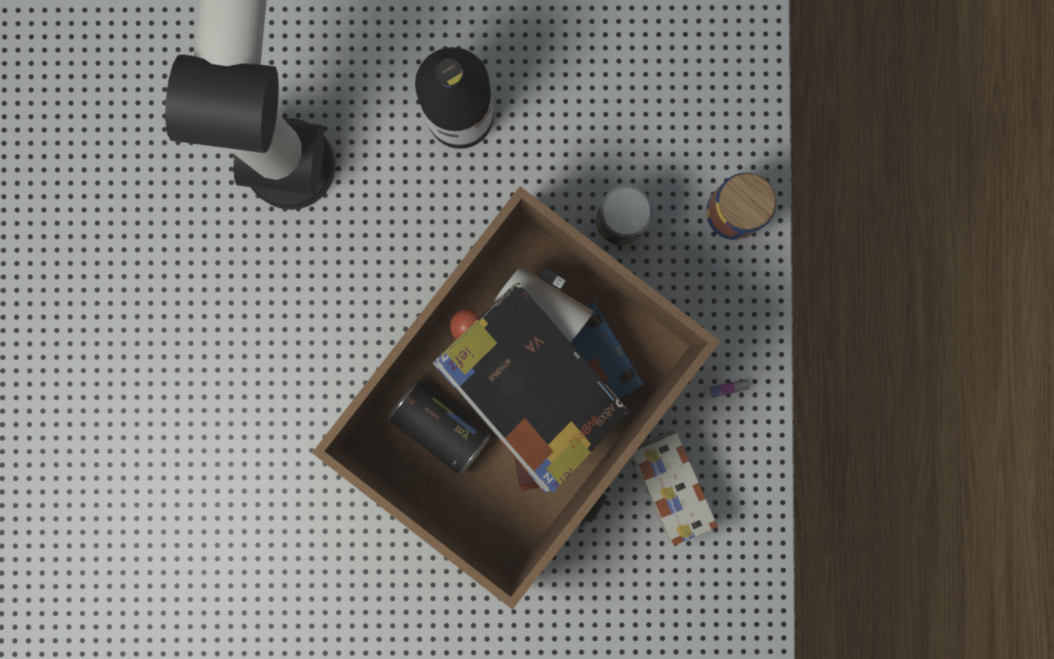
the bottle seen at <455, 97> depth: 1.87 m
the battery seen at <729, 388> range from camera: 2.12 m
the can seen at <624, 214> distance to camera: 2.01 m
